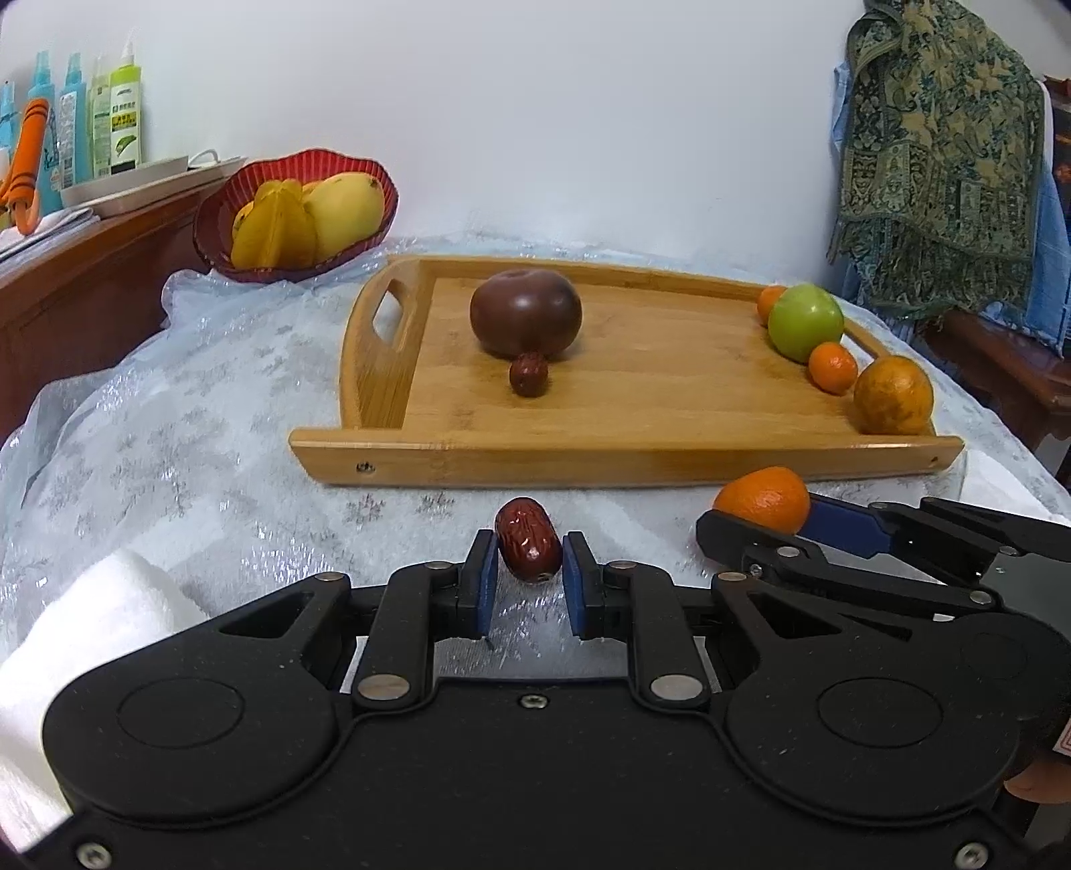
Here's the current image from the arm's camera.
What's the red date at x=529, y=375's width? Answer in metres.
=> ~0.021 metres
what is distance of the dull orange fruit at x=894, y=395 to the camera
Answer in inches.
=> ~9.1 inches
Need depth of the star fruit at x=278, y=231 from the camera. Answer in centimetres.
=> ~36.8 centimetres
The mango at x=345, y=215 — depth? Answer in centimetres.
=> ~40.5 centimetres
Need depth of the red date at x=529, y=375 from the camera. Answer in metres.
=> ~0.252 metres
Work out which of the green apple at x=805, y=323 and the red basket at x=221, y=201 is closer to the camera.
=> The green apple
